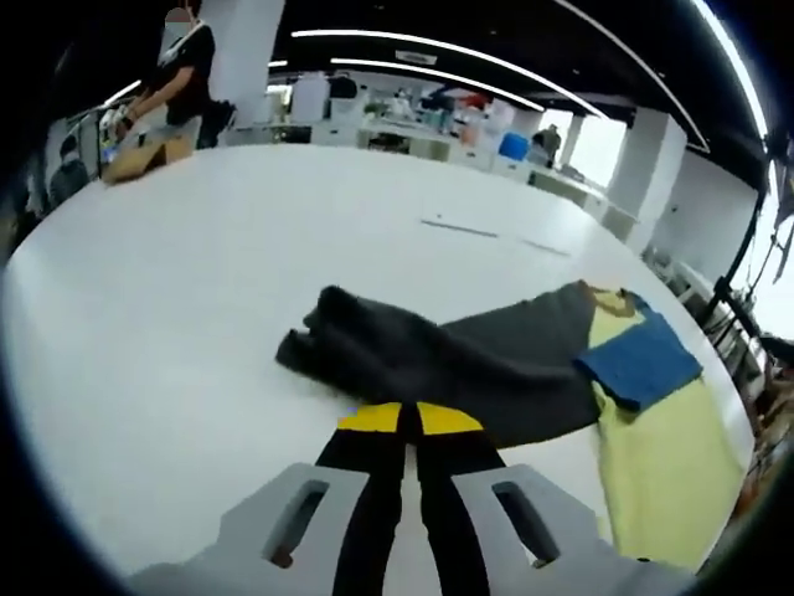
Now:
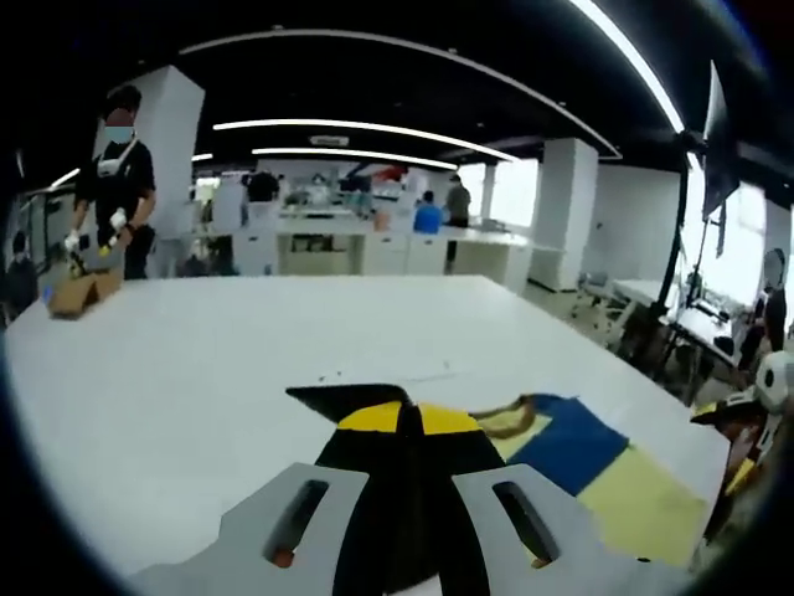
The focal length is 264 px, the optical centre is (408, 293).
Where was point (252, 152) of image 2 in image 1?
[331, 61]
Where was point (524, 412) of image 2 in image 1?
[625, 304]
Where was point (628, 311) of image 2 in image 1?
[687, 294]
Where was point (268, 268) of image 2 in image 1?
hidden
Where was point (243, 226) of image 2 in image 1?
[324, 120]
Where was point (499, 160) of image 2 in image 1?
[587, 113]
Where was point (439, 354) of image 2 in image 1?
[545, 234]
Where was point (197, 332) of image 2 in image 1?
[287, 173]
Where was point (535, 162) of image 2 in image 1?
[623, 125]
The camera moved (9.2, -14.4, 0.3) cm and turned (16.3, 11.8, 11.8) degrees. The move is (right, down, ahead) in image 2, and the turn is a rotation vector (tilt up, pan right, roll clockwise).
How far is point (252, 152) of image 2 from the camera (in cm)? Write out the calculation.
Match in image 1: (331, 61)
Lens distortion: too large to triangulate
Estimated depth ≈ 427.8 cm
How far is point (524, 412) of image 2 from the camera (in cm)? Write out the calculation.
Match in image 1: (625, 304)
Lens distortion: too large to triangulate
Estimated depth ≈ 36.1 cm
